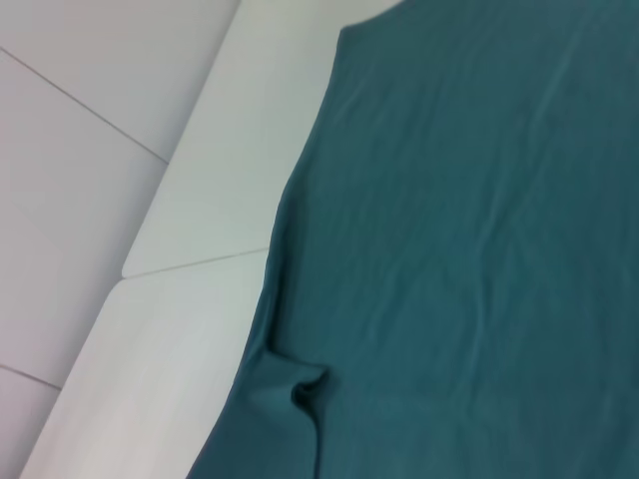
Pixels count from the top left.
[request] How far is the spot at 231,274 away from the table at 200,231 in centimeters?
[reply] 13.0 centimetres
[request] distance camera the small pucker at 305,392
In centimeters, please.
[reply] 46.4 centimetres
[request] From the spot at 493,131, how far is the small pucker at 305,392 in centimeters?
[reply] 24.9 centimetres
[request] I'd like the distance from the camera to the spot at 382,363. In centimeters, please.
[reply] 43.1 centimetres
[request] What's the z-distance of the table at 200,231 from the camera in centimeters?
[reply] 75.3 centimetres
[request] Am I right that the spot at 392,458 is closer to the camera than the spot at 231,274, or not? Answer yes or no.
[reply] yes
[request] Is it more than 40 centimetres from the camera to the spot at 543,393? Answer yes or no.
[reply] no
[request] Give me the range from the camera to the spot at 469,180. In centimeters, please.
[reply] 46.2 centimetres
